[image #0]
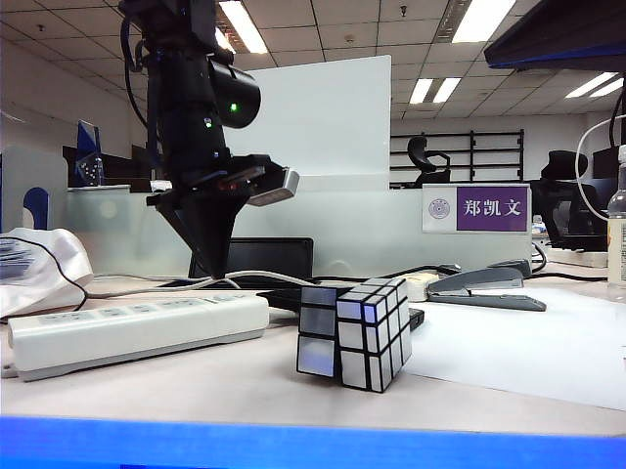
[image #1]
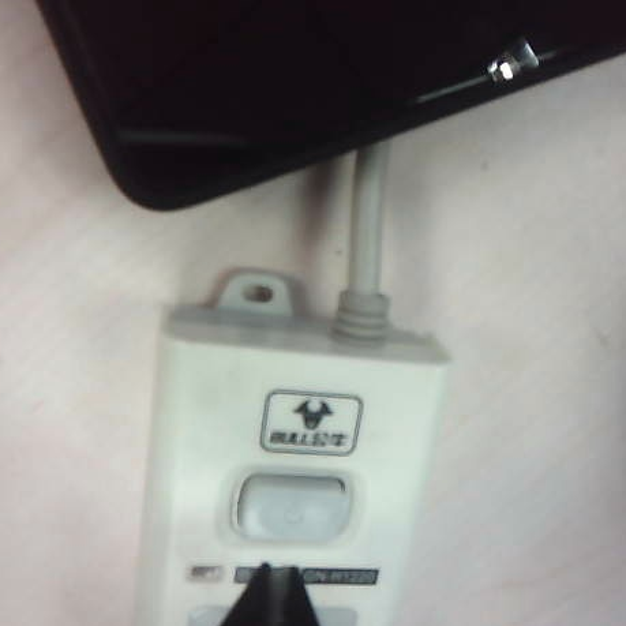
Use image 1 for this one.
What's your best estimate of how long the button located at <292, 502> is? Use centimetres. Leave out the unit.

2.3

